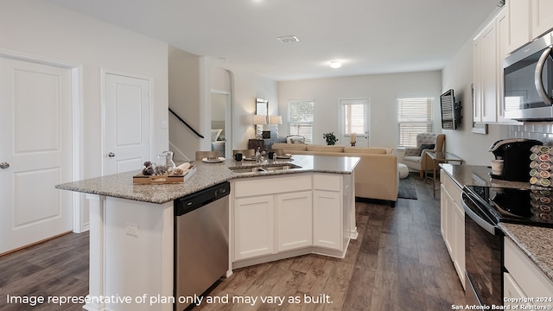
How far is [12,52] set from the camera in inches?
114

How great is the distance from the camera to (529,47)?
1476 mm

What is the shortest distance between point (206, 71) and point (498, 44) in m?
4.83

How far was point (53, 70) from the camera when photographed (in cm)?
330

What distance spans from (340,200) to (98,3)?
11.2 feet

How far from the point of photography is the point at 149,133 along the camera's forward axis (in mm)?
4461

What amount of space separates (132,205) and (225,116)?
549cm

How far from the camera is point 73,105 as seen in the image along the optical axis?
3488 mm

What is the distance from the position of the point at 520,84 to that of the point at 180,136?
555 cm

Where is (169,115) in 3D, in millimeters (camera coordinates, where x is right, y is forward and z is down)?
(-2252, 6027, -848)

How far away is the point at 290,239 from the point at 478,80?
2.27m

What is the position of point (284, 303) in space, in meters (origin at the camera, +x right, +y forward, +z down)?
(0.06, 2.06, 1.07)

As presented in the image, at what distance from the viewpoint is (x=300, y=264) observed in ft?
8.71

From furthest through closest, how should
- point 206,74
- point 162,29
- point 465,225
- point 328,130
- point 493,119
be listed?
point 328,130 → point 206,74 → point 162,29 → point 493,119 → point 465,225

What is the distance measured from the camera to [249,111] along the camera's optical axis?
296 inches

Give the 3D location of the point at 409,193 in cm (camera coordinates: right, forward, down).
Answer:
(252, 539, 71)

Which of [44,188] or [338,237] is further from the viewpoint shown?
[44,188]

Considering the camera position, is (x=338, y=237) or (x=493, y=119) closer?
(x=493, y=119)

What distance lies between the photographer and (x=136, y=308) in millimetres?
1858

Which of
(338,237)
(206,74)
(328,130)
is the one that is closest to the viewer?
(338,237)

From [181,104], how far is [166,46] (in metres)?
1.47

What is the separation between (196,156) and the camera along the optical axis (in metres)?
3.69
